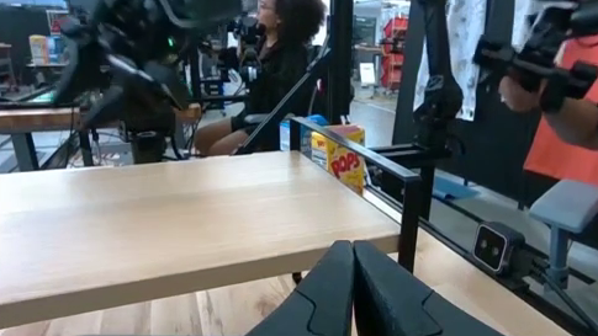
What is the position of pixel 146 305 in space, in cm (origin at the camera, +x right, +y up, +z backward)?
(-15.6, -14.1, -40.8)

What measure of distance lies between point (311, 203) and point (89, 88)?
0.336m

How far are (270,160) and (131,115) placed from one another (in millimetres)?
189

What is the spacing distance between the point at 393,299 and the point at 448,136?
0.890 m

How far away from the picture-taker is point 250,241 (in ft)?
0.690

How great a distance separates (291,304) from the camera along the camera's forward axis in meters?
0.067

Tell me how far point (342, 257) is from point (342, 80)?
2.319ft

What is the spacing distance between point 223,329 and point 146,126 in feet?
1.391

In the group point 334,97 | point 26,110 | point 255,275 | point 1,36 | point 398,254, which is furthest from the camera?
point 1,36

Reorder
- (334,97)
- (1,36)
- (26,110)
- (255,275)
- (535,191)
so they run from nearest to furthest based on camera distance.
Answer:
(255,275)
(334,97)
(26,110)
(535,191)
(1,36)

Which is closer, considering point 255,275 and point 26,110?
point 255,275

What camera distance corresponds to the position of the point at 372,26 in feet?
13.552

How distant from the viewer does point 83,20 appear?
0.428 metres

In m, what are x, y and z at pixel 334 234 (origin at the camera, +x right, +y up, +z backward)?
(0.020, -0.037, -0.218)

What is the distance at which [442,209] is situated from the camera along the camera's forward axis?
2709 mm

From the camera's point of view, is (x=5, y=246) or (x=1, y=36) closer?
(x=5, y=246)

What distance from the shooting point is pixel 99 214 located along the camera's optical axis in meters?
0.245

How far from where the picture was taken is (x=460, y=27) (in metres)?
3.000

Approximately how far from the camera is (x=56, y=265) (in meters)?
0.189

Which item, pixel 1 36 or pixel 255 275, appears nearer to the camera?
pixel 255 275

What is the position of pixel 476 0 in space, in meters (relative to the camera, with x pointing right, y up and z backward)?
(1.261, 1.188, -2.824)

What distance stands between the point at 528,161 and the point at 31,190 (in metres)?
2.457

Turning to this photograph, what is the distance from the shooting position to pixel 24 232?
223mm
